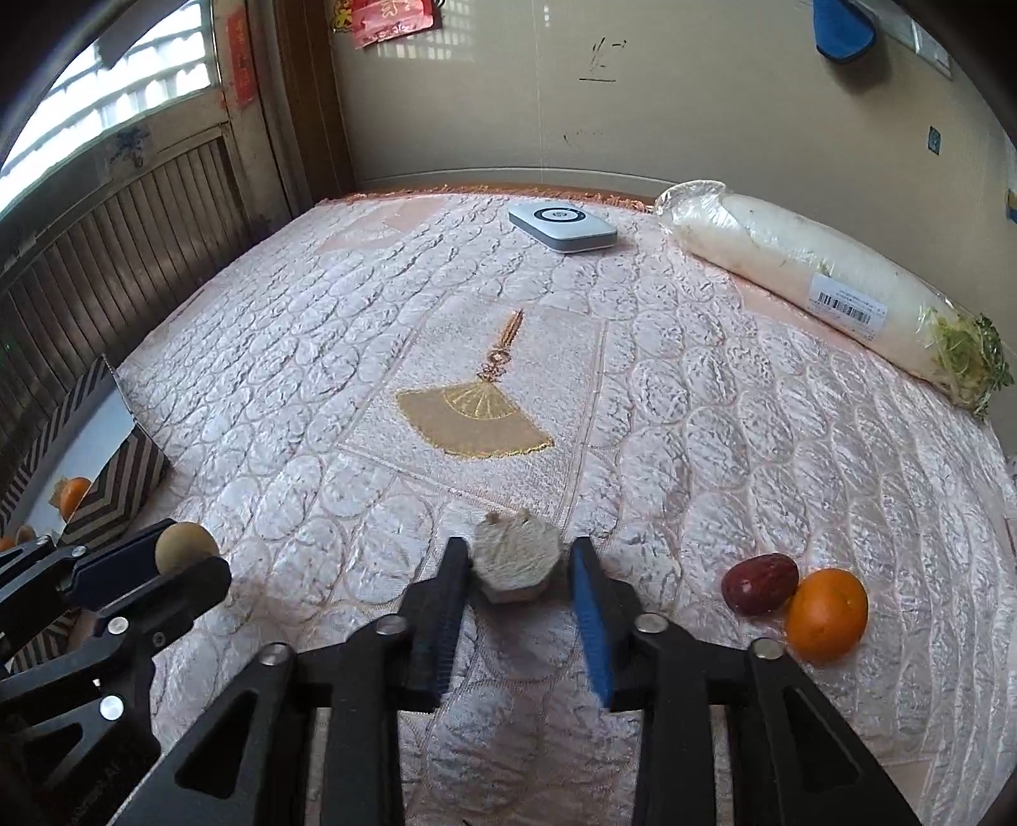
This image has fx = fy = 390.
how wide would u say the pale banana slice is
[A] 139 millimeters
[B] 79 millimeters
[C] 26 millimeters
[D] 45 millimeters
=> C
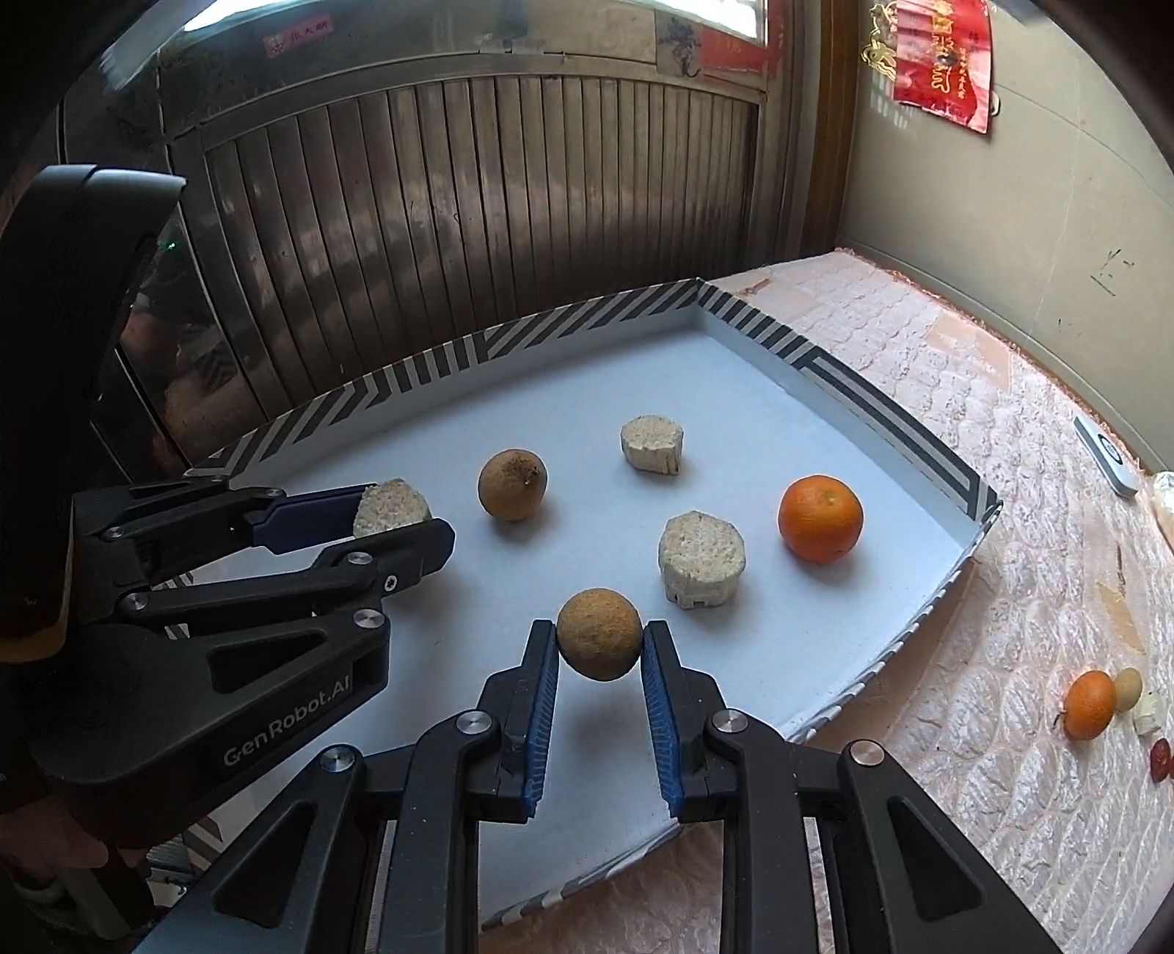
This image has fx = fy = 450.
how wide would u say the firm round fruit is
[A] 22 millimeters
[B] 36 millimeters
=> A
